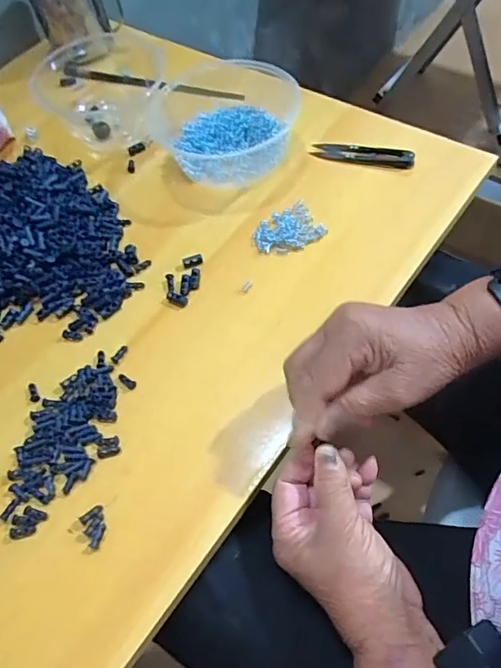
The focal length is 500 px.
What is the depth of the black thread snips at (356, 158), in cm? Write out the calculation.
Edge pixels: (311, 150), (414, 161)
Actual span ~ 10.5 cm
Span in pixels = sqrt((414 - 311)**2 + (161 - 150)**2) = 104 px
Depth = focal length * actual span / span in pixels = 500 * 10.5 / 104 = 50.5 cm
